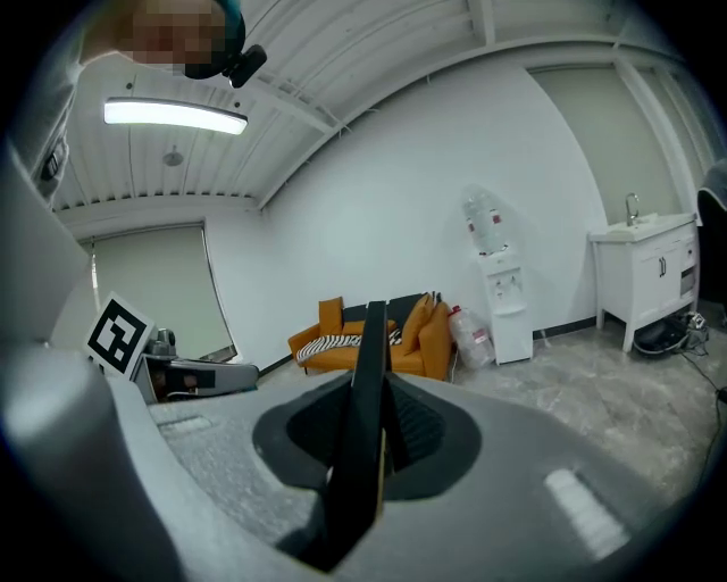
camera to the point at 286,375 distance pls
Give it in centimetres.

214.5cm.

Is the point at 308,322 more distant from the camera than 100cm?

Yes.

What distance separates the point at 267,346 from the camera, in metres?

2.490m.

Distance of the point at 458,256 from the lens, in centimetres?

143.2cm.

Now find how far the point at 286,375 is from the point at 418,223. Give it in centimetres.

255.2cm.

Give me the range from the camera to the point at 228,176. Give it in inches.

72.2in.

